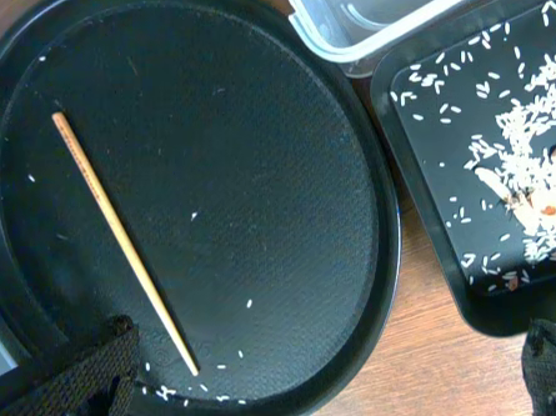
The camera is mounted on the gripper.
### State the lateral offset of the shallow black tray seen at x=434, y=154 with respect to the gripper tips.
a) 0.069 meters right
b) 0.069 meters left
a

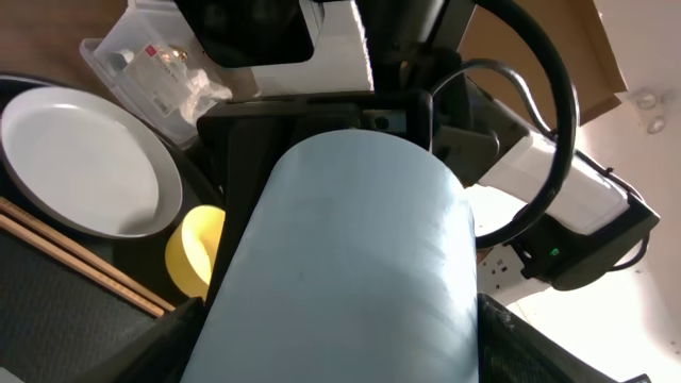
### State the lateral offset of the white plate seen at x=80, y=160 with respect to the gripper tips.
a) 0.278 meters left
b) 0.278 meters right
a

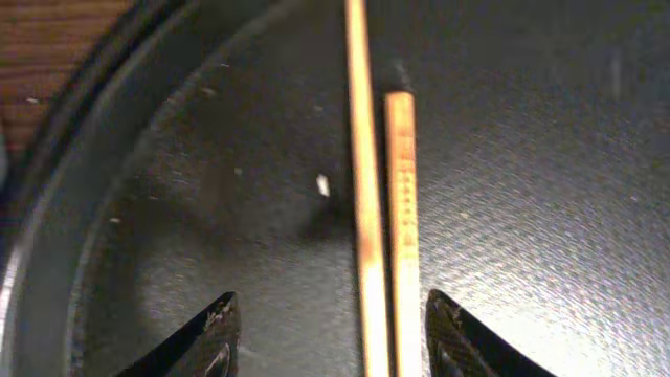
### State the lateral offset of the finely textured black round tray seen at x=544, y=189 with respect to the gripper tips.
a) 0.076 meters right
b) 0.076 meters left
a

